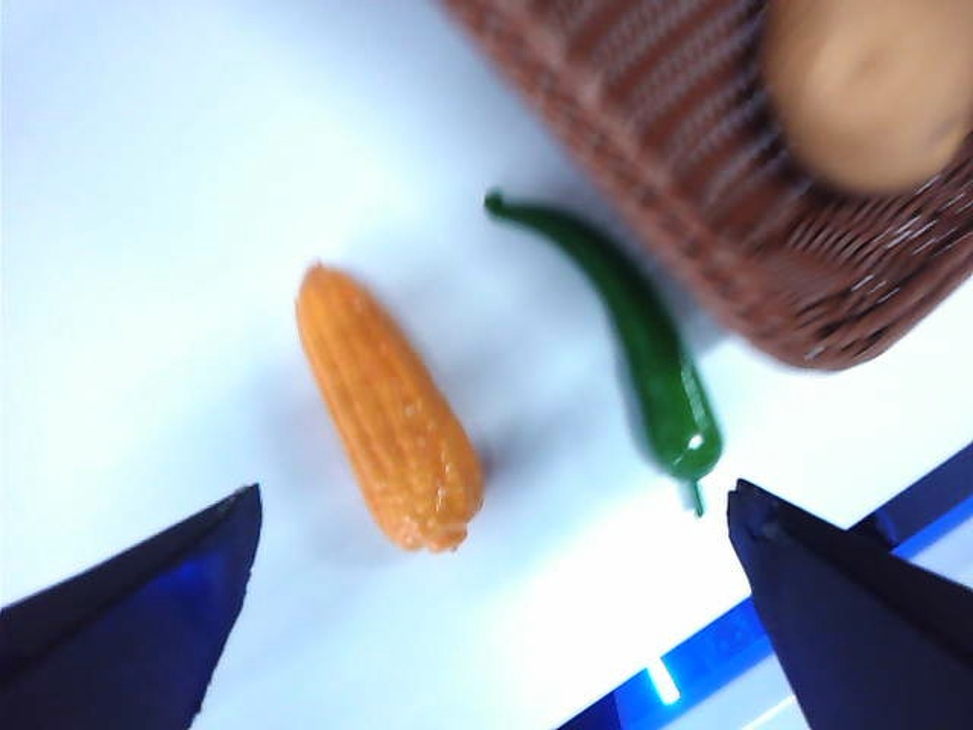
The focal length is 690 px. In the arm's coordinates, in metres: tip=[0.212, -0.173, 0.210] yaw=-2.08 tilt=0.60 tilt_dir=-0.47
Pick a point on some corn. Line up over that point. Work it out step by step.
Corn: at (389, 409)
Going straight down, the gripper lands at: (512, 522)
Gap right in the picture ≈ -0.049 m
Gap up in the picture ≈ 0.045 m
Picture right, in the arm's axes = (cos(yaw), sin(yaw)) = (cos(-2.08), sin(-2.08)) = (-0.487, -0.873)
Picture up, in the arm's axes = (-sin(yaw), cos(yaw)) = (0.873, -0.487)
Move = gap right × picture right + gap up × picture up = -0.049 × (-0.487, -0.873) + 0.045 × (0.873, -0.487) = (0.063, 0.021) m
Target = tip + move = (0.212, -0.173) + (0.063, 0.021) = (0.275, -0.152) m
Distance to move = √(0.063² + 0.021²) = 0.066 m
Already lined up (within 0.02 m)? 0.066 ≥ 0.02, so no
